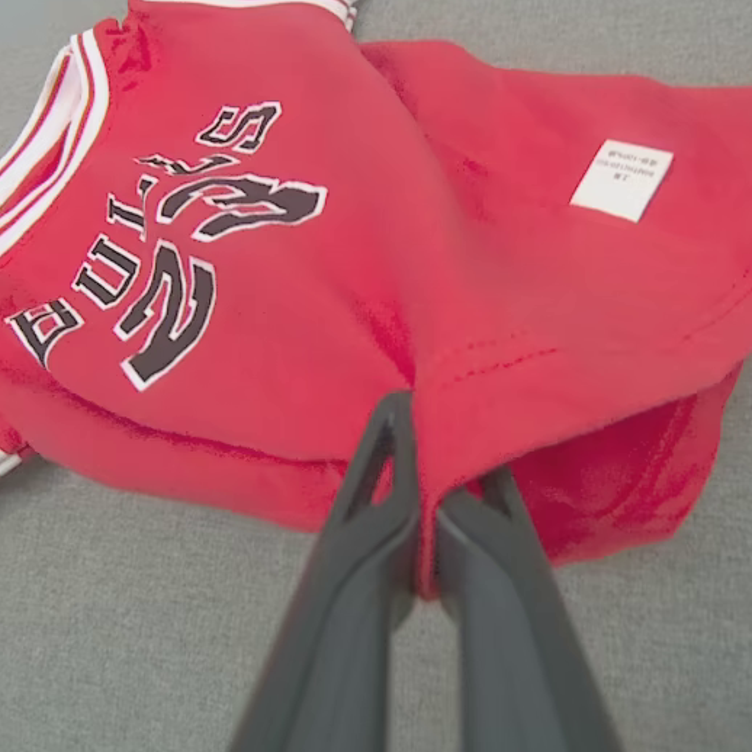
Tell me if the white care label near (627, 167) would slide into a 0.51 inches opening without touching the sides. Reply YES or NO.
NO.
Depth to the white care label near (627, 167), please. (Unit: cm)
25.4 centimeters, roughly.
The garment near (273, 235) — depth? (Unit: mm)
It's roughly 261 millimeters from the lens.
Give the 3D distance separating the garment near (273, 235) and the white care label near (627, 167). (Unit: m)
They're about 0.130 meters apart.
